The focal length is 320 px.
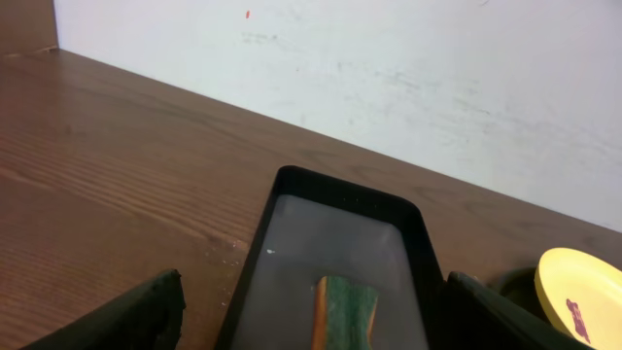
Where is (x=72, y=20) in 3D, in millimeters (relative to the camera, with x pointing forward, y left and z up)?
(569, 441, 282)

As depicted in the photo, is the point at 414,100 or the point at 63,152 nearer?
the point at 63,152

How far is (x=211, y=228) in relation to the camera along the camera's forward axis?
33.2cm

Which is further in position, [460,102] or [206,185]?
[460,102]

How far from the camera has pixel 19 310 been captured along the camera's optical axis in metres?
0.218

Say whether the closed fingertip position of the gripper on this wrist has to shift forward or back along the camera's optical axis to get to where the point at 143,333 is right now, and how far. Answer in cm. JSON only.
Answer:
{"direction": "back", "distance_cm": 1.9}

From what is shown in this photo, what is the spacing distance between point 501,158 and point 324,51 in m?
0.390

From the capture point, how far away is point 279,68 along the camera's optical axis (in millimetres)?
566

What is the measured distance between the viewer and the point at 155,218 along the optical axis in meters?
0.322

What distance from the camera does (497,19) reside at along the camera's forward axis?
491 millimetres

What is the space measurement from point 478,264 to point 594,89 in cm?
37.9

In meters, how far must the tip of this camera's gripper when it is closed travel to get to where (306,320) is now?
0.202

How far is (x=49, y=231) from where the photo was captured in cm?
27.4

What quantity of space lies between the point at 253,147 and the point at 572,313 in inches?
18.26

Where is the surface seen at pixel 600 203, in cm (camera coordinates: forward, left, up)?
(62.1, -56.7, -5.6)

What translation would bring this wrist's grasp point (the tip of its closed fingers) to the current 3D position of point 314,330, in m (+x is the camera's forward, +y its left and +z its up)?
(0.173, -0.001, -0.098)

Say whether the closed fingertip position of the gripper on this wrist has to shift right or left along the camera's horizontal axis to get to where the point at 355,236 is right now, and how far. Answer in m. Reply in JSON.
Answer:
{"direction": "right", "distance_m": 0.051}

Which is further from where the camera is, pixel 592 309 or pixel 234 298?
pixel 592 309

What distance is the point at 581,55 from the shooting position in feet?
1.647

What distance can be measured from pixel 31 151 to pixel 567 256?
663 mm

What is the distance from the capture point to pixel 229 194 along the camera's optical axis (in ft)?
1.267

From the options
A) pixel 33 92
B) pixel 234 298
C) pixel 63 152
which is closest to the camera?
pixel 234 298

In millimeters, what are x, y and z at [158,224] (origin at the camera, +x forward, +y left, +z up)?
(317, 157, -49)

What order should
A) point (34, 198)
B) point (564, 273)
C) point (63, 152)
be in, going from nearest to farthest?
point (34, 198) < point (63, 152) < point (564, 273)

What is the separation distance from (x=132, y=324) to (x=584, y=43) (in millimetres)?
676

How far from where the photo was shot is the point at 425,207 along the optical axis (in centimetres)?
49.7

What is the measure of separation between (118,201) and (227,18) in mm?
366
